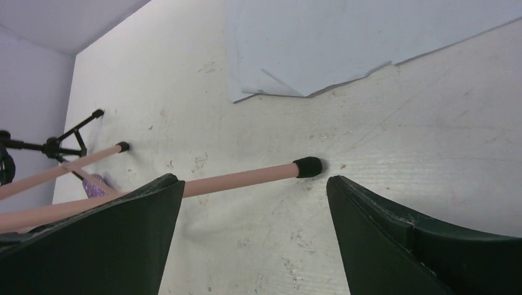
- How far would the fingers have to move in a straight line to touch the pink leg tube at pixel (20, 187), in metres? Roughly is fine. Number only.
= 0.30
